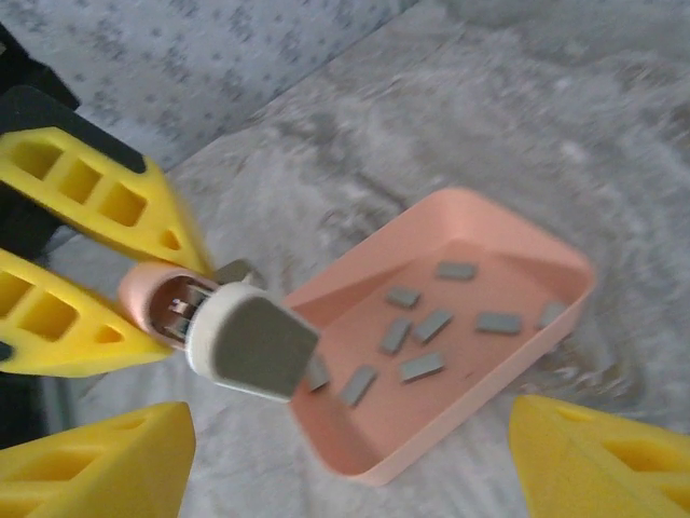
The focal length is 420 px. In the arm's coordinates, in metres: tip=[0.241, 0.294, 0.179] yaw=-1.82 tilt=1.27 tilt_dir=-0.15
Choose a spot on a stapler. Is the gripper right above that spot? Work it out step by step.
Stapler: at (232, 329)
Going straight down, the gripper lands: below the image
Gap right in the image ≈ -0.026 m
Gap up in the image ≈ 0.022 m
Image right, in the arm's axes = (cos(yaw), sin(yaw)) = (cos(-1.82), sin(-1.82)) = (-0.247, -0.969)
Image up, in the arm's axes = (-sin(yaw), cos(yaw)) = (0.969, -0.247)
Move = gap right × image right + gap up × image up = -0.026 × (-0.247, -0.969) + 0.022 × (0.969, -0.247) = (0.028, 0.020) m
Target = tip + move = (0.241, 0.294) + (0.028, 0.020) = (0.269, 0.314) m
Distance to move = √(0.028² + 0.020²) = 0.034 m
Lined up (within 0.02 m)? 0.034 ≥ 0.02, so no
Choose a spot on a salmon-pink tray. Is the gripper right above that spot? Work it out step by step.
Salmon-pink tray: at (539, 313)
Going straight down, the gripper lands: below the image
Gap right in the image ≈ 0.077 m
Gap up in the image ≈ 0.124 m
Image right, in the arm's axes = (cos(yaw), sin(yaw)) = (cos(-1.82), sin(-1.82)) = (-0.247, -0.969)
Image up, in the arm's axes = (-sin(yaw), cos(yaw)) = (0.969, -0.247)
Move = gap right × image right + gap up × image up = 0.077 × (-0.247, -0.969) + 0.124 × (0.969, -0.247) = (0.101, -0.105) m
Target = tip + move = (0.241, 0.294) + (0.101, -0.105) = (0.342, 0.189) m
Distance to move = √(0.101² + (-0.105)²) = 0.146 m
Lined up (within 0.02 m)? 0.146 ≥ 0.02, so no
